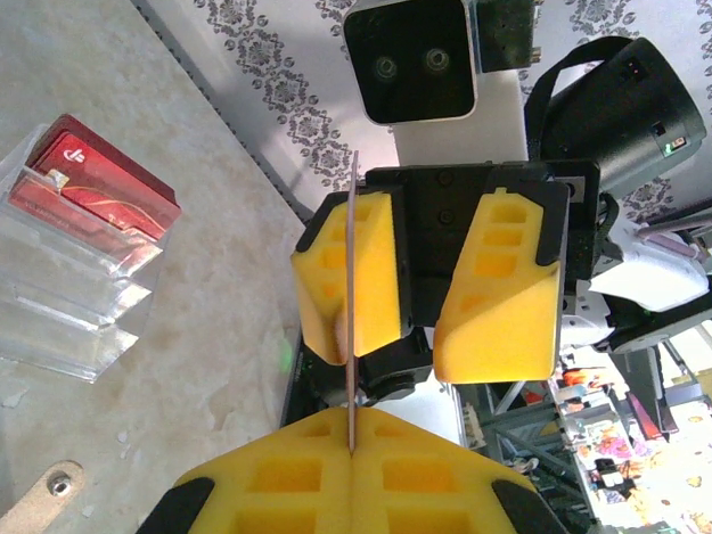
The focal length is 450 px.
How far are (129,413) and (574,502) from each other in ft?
12.591

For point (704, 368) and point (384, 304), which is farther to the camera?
point (704, 368)

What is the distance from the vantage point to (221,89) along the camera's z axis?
63.9 cm

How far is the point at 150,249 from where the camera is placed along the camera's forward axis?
315 millimetres

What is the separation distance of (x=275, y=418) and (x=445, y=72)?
38.1 cm

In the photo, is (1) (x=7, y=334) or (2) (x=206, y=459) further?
(2) (x=206, y=459)

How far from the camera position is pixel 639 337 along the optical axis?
1.441ft

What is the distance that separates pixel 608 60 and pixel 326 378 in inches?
15.34

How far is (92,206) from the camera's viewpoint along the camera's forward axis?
28.1 cm

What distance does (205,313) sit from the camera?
1.363 ft

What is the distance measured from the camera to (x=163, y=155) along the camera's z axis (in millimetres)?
454

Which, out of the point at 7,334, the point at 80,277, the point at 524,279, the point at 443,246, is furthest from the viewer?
the point at 80,277

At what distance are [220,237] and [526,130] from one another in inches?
13.83

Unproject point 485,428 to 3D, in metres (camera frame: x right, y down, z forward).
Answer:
(1.047, 1.306, 3.615)

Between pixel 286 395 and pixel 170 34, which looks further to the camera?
pixel 170 34

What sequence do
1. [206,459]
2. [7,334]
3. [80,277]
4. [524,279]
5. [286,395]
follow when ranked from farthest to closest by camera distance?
[286,395], [206,459], [80,277], [7,334], [524,279]

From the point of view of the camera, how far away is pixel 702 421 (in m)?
3.374

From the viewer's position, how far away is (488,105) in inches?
6.39

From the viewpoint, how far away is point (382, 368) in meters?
0.443

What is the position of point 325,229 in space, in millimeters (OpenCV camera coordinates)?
(-10, -13, 152)

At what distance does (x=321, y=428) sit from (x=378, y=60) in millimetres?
126

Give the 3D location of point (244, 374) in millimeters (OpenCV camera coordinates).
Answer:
(-108, 103, 430)

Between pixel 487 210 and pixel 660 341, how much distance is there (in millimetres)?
416
